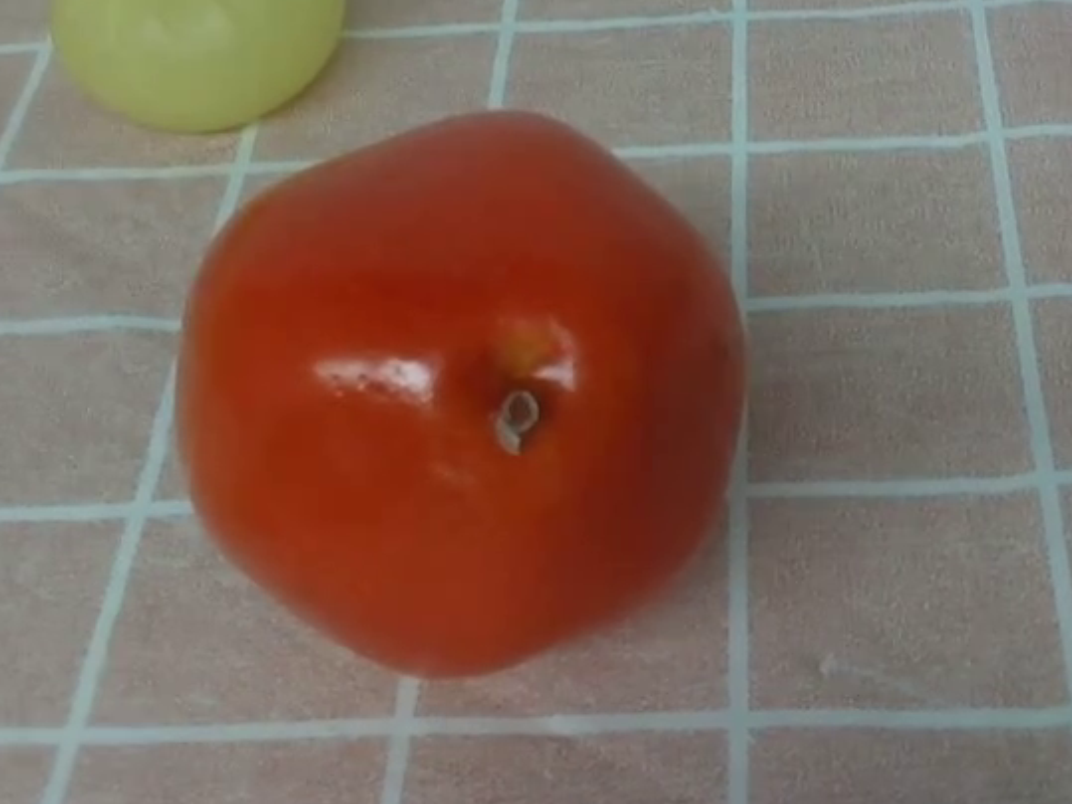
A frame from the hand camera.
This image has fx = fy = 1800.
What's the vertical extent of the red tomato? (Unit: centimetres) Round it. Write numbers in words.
seven centimetres
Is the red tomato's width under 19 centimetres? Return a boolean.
true
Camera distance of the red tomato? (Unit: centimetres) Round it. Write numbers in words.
twenty-two centimetres
